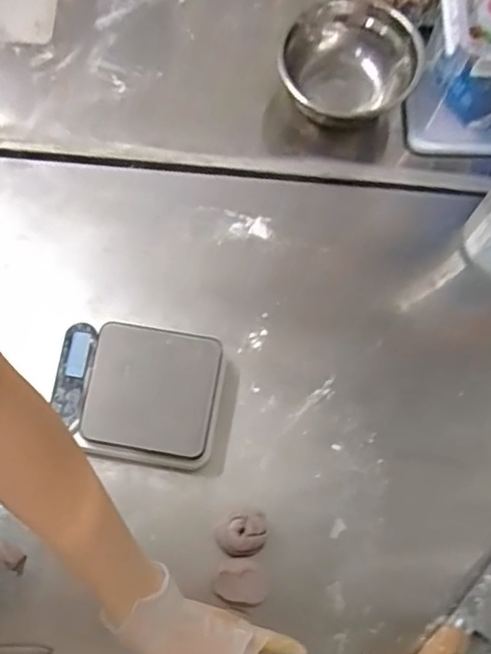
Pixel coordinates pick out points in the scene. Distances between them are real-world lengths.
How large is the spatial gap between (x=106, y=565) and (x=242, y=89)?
22.43 inches

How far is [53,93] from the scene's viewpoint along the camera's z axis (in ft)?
2.478

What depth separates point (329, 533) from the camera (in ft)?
1.827

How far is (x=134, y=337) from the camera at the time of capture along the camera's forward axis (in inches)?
23.28

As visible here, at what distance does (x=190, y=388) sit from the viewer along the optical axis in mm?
574

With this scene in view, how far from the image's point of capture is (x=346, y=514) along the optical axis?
568mm

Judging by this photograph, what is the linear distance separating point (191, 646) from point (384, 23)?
2.224ft

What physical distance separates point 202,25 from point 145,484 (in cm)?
54.5

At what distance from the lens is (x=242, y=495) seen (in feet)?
1.863

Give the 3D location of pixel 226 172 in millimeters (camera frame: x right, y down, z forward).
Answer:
(-30, -150, 728)

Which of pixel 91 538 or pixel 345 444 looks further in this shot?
pixel 345 444

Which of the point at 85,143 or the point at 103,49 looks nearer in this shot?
the point at 85,143

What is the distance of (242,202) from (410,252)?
188 millimetres

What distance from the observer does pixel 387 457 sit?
0.600 m

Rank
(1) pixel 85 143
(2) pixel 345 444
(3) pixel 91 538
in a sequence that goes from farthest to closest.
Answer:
(1) pixel 85 143 → (2) pixel 345 444 → (3) pixel 91 538

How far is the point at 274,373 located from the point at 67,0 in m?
0.533

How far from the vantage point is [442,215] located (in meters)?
0.737

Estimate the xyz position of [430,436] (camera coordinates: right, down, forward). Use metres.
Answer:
(0.182, 0.122, 0.623)

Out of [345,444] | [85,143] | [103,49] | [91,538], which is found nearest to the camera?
[91,538]

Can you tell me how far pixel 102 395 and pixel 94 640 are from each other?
24.0cm

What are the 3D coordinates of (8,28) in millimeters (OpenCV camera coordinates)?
(-276, -314, 751)

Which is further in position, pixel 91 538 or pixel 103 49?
pixel 103 49

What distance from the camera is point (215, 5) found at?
0.826m
